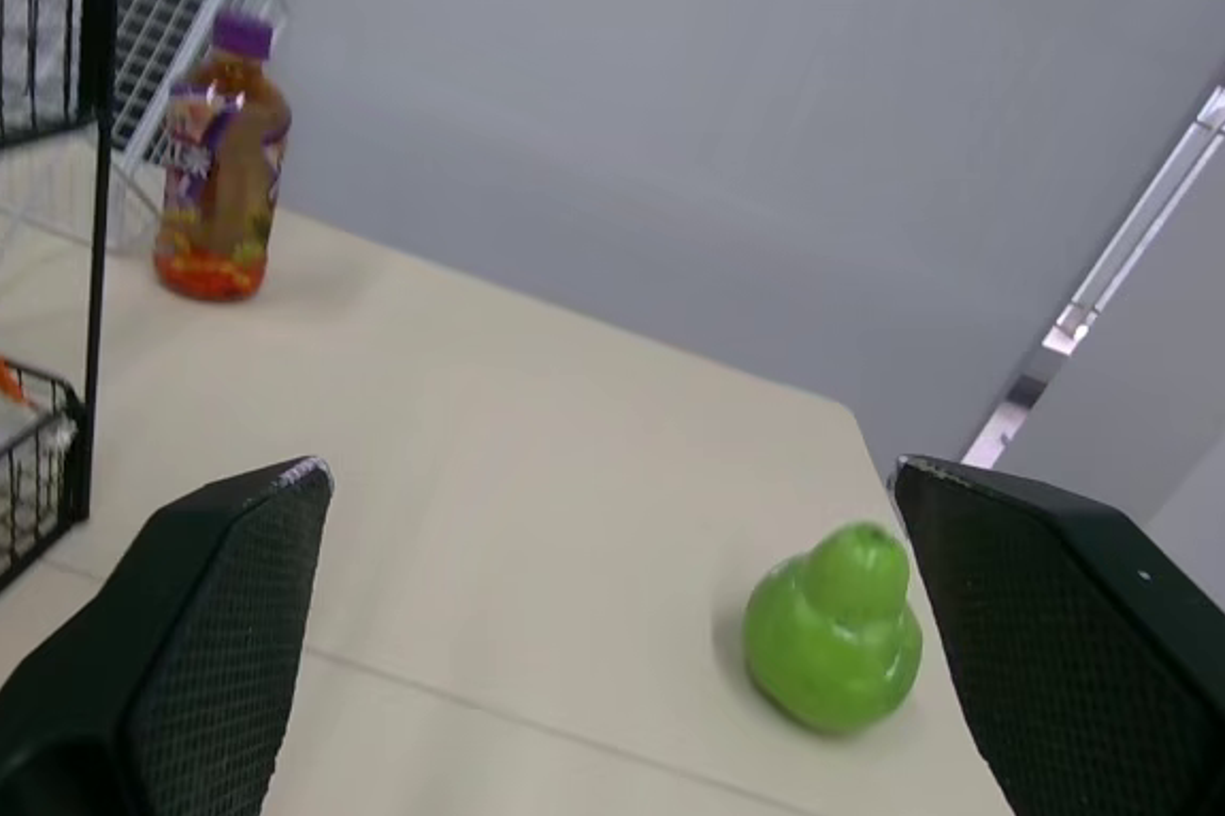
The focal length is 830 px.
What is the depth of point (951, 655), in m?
0.09
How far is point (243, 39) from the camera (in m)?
0.41
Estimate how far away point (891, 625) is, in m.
0.31
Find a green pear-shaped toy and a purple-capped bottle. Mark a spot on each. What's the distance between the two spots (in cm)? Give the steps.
Green pear-shaped toy: pixel (836, 629), depth ≈ 30.7 cm
Purple-capped bottle: pixel (218, 158), depth ≈ 43.0 cm
Difference across the image ≈ 35.2 cm
Depth difference = 43.0 - 30.7 = 12.3 cm
Distance = sqrt(difference across the image^2 + depth difference^2) = sqrt(35.2^2 + 12.3^2) = 37.3 cm
